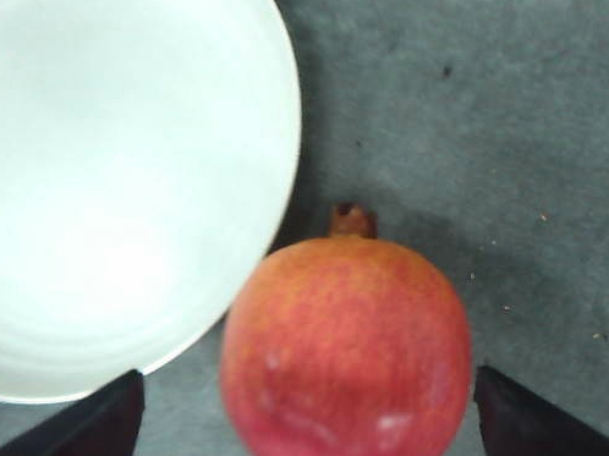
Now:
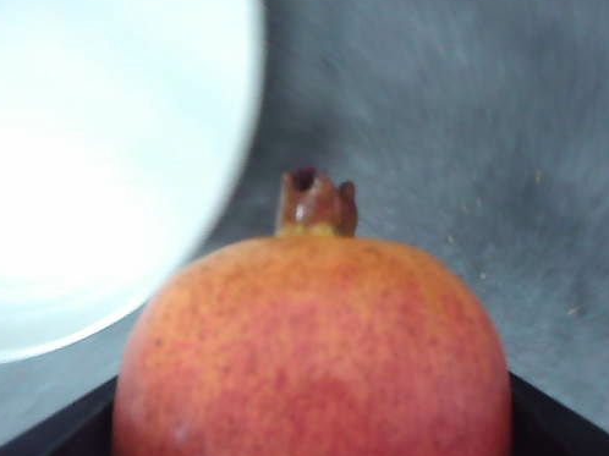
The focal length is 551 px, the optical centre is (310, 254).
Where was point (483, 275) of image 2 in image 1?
[508, 306]
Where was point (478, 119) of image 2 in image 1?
[485, 174]
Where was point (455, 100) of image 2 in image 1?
[464, 161]
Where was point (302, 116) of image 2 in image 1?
[340, 184]
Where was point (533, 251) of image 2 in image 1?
[550, 281]
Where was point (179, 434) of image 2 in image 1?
moved
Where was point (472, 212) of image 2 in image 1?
[490, 250]
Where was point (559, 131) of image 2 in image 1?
[555, 178]
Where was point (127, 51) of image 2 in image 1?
[204, 147]
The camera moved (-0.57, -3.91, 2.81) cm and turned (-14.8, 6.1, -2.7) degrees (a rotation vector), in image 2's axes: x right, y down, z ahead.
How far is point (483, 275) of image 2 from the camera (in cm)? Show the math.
Same point in image 1: (508, 306)
Lens distortion: small
Corrected for the turn = (508, 306) rotated by (14.8, -6.1, 2.7) degrees = (446, 171)
Disparity in y = 171 - 275 = -104 px
Pixels from centre = 171 - 254 = -83 px
Depth = (focal length · move down - pixels from centre · move ahead) / disparity = (551 · (-3.91) - (-83) · 2.81) / (-104) = (-2154.41 - (-233.23)) / (-104) = -1921.18 / (-104) = 18.5 cm
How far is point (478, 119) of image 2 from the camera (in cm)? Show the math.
Same point in image 1: (485, 174)
Lens distortion: small
Corrected for the turn = (485, 174) rotated by (14.8, -6.1, 2.7) degrees = (439, 32)
Disparity in y = 32 - 119 = -87 px
Pixels from centre = 32 - 254 = -222 px
Depth = (focal length · move down - pixels from centre · move ahead) / disparity = (551 · (-3.91) - (-222) · 2.81) / (-87) = (-2154.41 - (-623.82)) / (-87) = -1530.59 / (-87) = 17.6 cm
